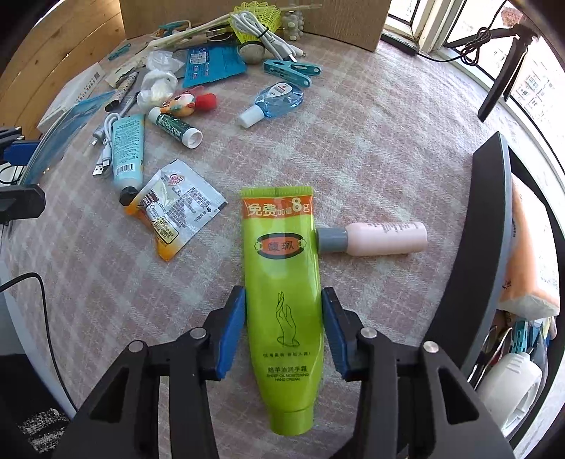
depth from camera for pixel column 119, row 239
It's 13.7 cm away.
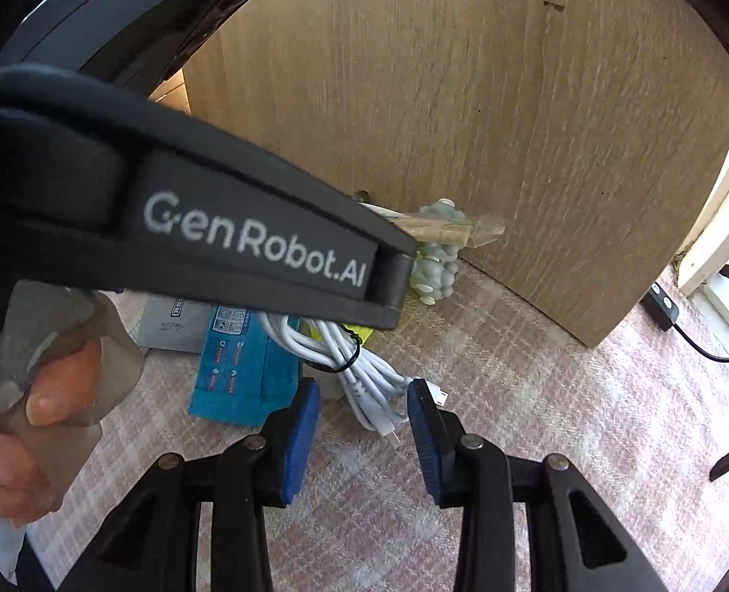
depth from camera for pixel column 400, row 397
It's 12.7 cm away.
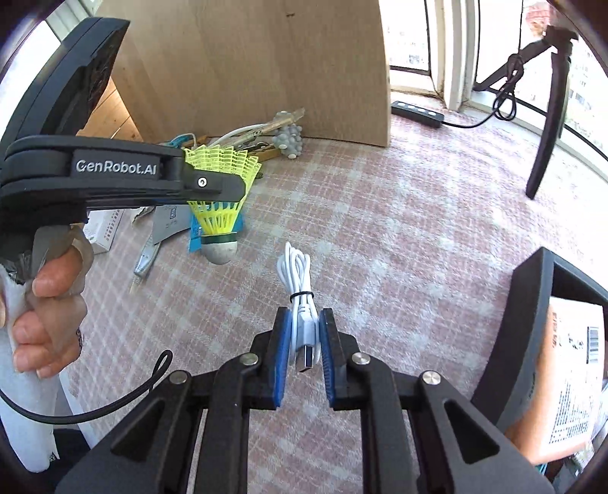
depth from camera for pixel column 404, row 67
It's 23.4 cm away.
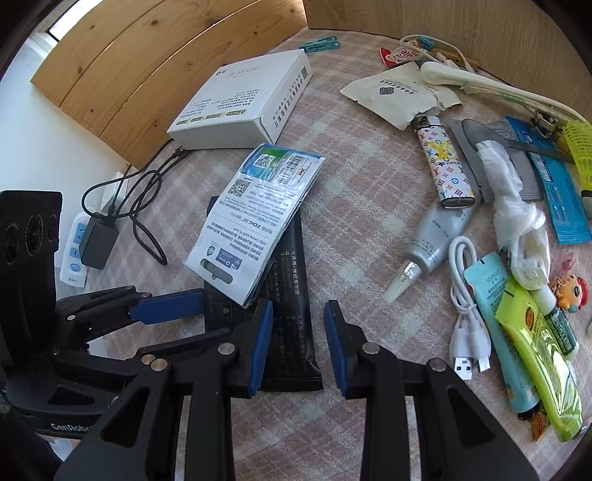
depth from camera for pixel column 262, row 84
It's 15.9 cm away.
